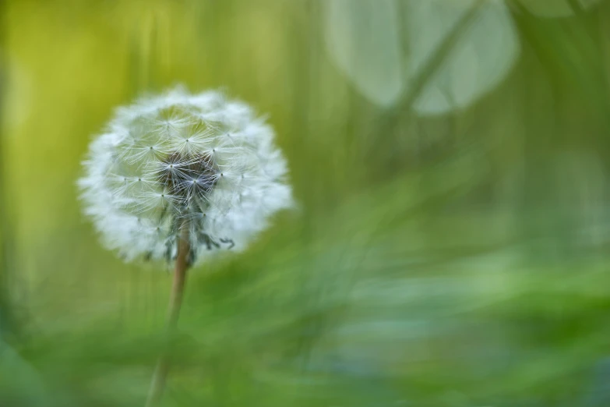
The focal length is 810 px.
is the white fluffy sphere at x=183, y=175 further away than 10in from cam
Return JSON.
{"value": false}
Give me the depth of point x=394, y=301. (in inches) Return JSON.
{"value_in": 5.9}
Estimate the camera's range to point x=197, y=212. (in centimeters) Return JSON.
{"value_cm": 17.4}
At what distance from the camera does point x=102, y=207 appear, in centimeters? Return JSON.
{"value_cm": 19.3}
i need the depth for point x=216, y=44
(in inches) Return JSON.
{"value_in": 8.5}
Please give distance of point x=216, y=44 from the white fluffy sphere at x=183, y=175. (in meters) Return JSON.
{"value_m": 0.057}
